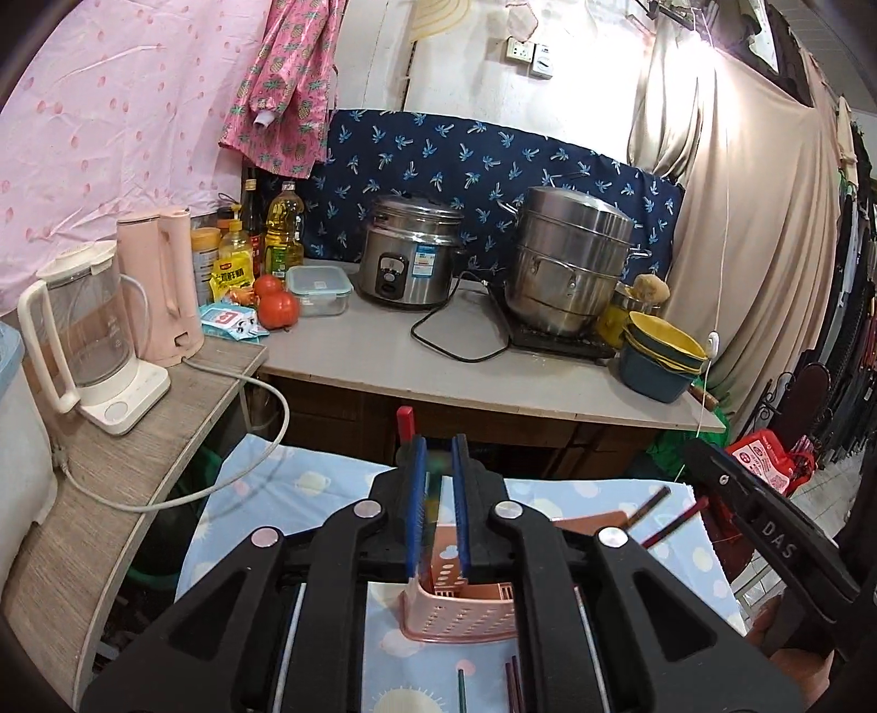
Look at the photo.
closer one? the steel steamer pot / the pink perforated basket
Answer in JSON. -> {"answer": "pink perforated basket"}
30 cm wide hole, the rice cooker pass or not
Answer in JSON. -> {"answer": true}
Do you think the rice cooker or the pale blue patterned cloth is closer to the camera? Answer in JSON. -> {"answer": "pale blue patterned cloth"}
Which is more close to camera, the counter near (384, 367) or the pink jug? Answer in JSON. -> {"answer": "pink jug"}
